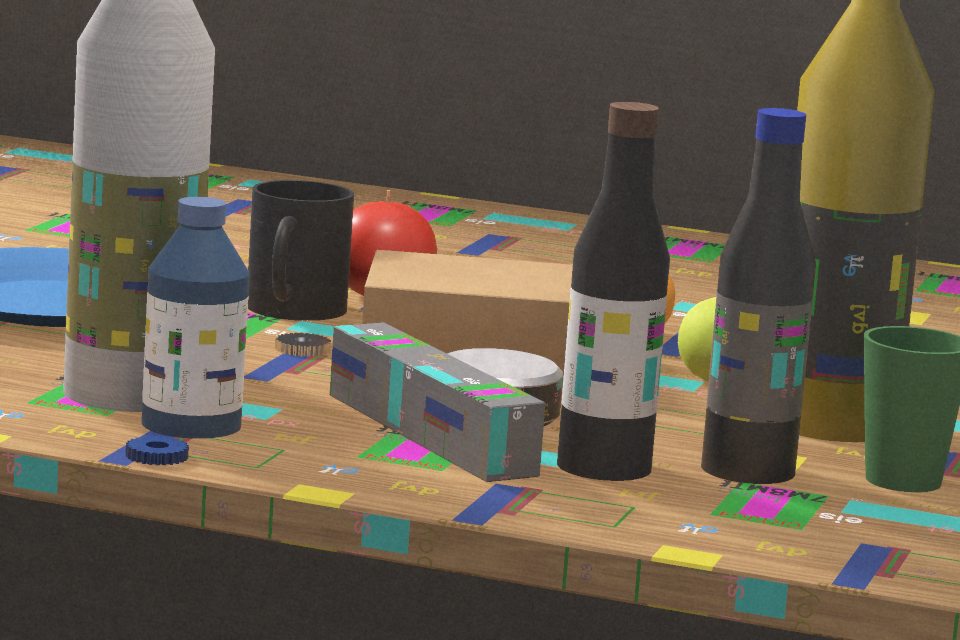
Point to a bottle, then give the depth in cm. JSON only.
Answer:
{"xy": [762, 317], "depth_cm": 190.4}

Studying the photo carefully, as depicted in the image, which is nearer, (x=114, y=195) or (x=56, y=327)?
(x=114, y=195)

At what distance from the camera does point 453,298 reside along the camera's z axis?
2130mm

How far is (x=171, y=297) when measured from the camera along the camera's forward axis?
1.921 metres

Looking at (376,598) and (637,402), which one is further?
(376,598)

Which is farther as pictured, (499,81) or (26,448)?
(499,81)

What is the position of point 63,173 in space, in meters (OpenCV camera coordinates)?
(-0.367, -0.129, 2.711)

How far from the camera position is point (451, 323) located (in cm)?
213.4

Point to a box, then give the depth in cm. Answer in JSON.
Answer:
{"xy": [438, 401], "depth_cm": 193.5}

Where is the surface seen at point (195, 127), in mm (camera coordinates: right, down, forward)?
(-181, -123, 1963)

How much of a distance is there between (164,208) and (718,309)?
358 millimetres

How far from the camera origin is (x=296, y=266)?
2.245 metres

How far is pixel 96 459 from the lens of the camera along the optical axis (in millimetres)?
1881

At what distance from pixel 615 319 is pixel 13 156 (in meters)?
1.023

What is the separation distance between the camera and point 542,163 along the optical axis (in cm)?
270.1

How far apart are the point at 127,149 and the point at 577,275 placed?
298mm

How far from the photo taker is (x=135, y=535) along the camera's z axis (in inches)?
114.36

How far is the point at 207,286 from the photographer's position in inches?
75.47

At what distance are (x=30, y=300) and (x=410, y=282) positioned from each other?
29.3cm
